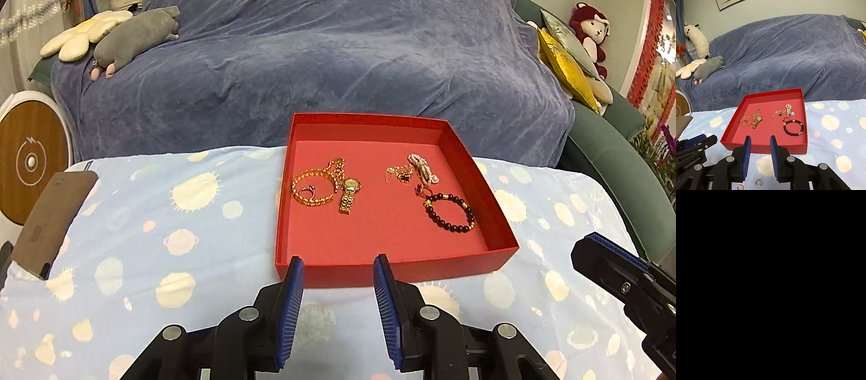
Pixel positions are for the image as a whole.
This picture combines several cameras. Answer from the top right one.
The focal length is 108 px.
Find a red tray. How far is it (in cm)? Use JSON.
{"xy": [765, 148], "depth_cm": 25.2}
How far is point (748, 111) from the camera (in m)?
0.45
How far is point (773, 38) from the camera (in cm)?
96.2
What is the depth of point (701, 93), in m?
1.05
